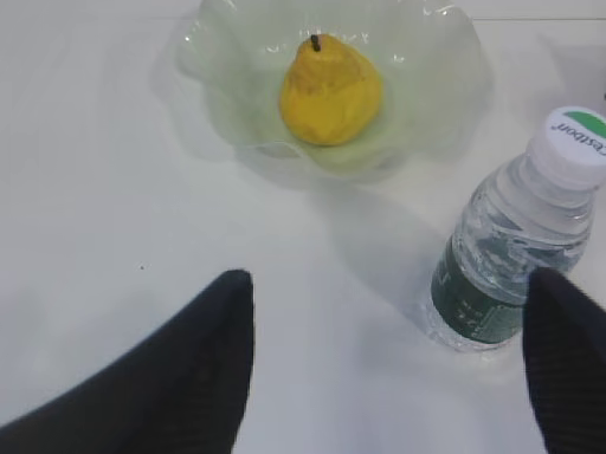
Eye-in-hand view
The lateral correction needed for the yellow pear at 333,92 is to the left.
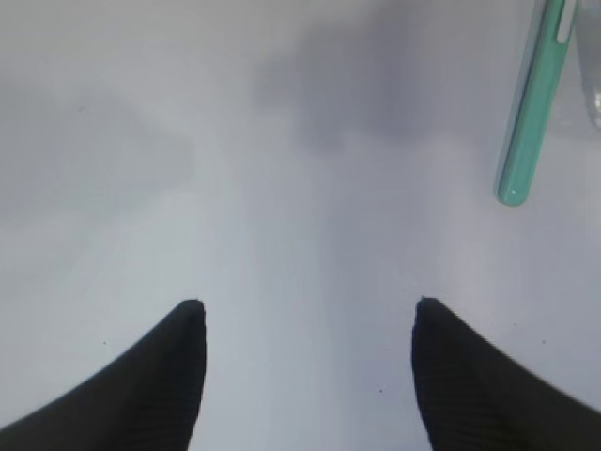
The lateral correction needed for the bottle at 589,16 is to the right.
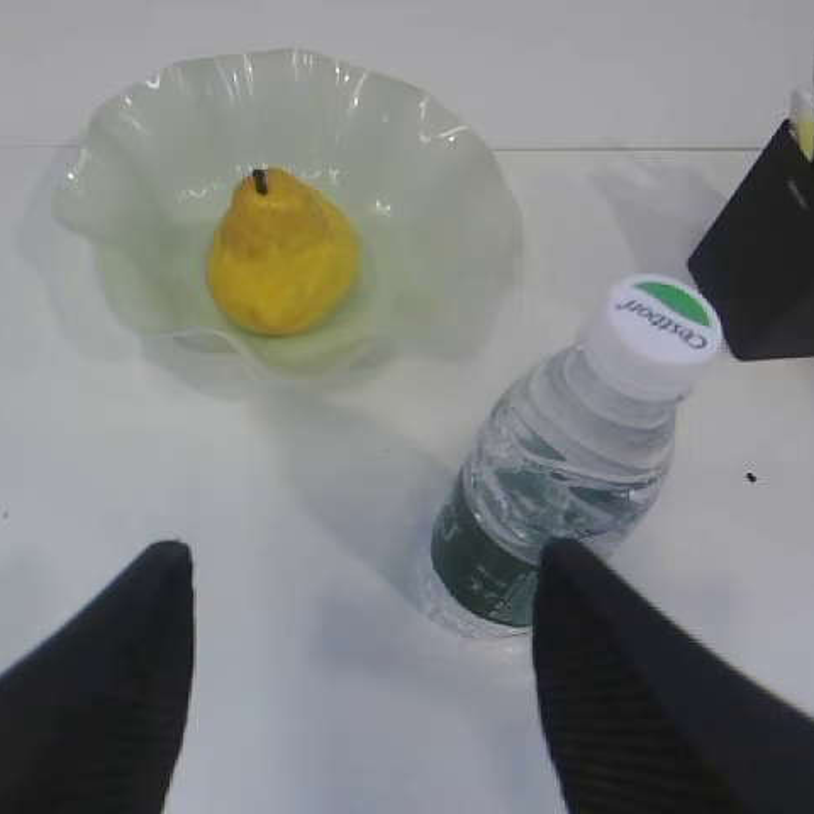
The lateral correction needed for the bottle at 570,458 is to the right.
